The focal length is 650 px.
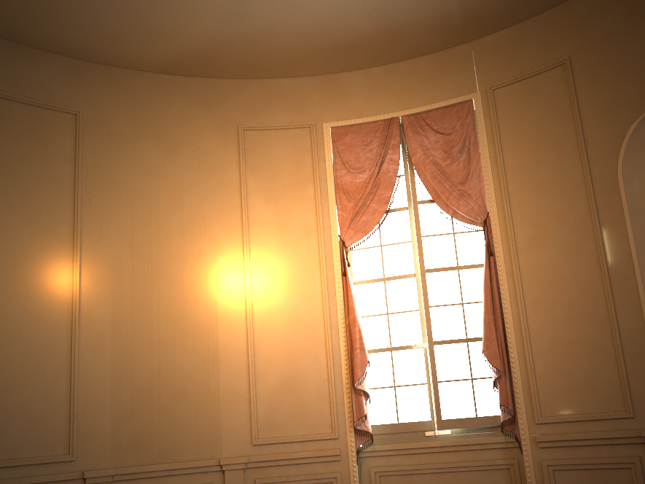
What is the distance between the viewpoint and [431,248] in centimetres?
558

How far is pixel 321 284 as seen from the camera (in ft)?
18.3

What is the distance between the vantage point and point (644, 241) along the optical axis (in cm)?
467

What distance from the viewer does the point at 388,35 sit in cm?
558

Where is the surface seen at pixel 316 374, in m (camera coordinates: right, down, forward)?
(-0.05, 1.11, 5.36)

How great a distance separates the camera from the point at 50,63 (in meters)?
5.47

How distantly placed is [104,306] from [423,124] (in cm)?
312

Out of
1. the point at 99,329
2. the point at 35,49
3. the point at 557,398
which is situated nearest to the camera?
the point at 557,398

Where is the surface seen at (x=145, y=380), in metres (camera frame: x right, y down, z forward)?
(-1.40, 1.10, 5.11)

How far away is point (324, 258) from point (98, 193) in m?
1.95

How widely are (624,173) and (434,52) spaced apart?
6.71ft

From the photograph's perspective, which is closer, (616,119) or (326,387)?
(616,119)

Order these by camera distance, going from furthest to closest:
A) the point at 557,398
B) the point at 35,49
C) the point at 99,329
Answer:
the point at 35,49, the point at 99,329, the point at 557,398

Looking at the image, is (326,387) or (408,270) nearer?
(326,387)

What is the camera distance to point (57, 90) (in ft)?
17.8

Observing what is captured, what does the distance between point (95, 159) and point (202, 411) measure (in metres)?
2.26

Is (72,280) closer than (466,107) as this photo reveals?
Yes

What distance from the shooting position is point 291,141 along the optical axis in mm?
5950

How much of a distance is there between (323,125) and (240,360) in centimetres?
225

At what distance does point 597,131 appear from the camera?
492cm

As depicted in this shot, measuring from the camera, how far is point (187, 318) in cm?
536

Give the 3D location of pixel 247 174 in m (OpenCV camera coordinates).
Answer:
(-0.67, -0.60, 5.83)

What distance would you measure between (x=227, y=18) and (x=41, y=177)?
6.33 feet
